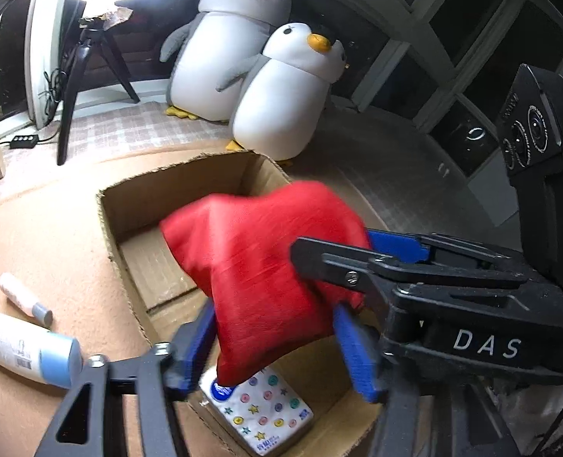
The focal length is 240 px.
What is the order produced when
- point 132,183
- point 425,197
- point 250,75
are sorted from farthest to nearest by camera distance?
1. point 425,197
2. point 250,75
3. point 132,183

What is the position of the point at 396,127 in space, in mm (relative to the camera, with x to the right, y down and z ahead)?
(510, -453, 894)

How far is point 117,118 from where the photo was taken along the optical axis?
28.8 cm

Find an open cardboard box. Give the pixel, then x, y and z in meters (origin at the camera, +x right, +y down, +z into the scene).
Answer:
[130, 204], at (-0.131, -0.022, 0.176)

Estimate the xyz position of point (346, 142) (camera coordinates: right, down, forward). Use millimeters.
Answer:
(152, -201, 514)

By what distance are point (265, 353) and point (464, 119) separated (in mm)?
1562

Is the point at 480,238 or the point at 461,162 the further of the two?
the point at 461,162

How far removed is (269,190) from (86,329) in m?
0.225

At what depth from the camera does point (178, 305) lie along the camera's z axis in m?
0.180

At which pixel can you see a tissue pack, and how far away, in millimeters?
[266, 413], 127 millimeters

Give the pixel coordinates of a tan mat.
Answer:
(45, 246)

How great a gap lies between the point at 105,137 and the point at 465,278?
40.5 centimetres

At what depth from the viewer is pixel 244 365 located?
90 mm

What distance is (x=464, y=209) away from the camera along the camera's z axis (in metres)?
0.709

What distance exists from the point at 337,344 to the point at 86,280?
0.809 feet

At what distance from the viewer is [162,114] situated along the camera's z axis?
0.331m

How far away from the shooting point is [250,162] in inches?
9.71

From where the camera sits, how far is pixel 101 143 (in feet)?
0.817

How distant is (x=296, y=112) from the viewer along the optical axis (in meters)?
0.270

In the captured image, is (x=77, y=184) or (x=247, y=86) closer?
(x=77, y=184)
